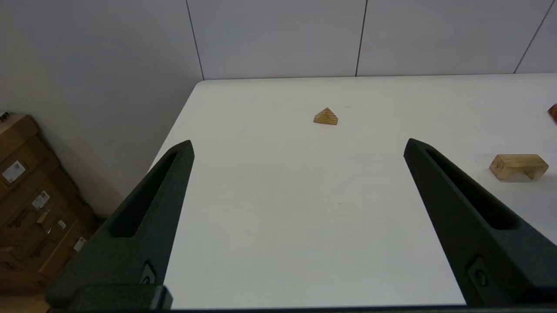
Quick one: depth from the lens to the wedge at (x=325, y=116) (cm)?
56.7 centimeters.

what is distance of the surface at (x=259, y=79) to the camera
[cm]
72.7 centimeters.

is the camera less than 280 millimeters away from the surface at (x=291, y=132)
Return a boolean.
False

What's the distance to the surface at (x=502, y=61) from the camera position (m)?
0.699 meters.

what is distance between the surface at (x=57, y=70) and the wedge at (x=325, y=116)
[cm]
73.5 centimeters.

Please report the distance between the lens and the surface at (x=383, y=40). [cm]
66.9 centimeters.

